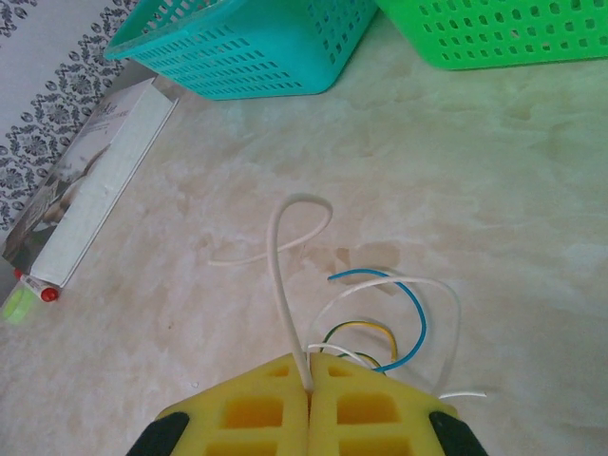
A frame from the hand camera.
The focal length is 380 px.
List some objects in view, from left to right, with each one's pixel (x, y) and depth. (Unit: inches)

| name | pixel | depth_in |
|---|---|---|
| green tape roll | [18, 304] | 17.2 |
| red white marker | [45, 292] | 15.7 |
| turquoise plastic basket | [216, 49] | 10.7 |
| yellow green wire | [389, 334] | 6.7 |
| blue wire | [398, 363] | 6.3 |
| green plastic basket | [459, 34] | 7.4 |

